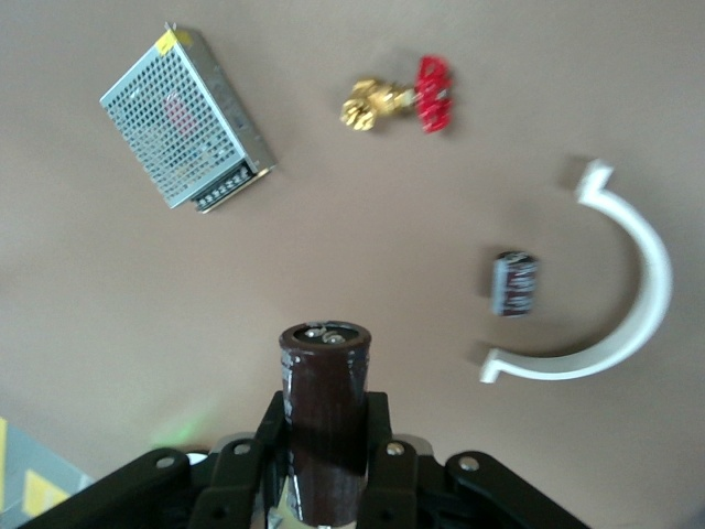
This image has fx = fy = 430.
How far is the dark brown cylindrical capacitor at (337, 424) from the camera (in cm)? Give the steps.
Physical size ≈ 2.5 cm
Edge pixels: (288, 424), (365, 424)
Apparent size = 365 − 288 = 77 px
Distance from the camera = focal length × physical size ÷ apparent size = 430 × 2.5 ÷ 77 = 14.0 cm
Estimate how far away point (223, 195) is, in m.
0.394
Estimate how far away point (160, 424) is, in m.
0.580
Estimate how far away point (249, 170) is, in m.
0.373
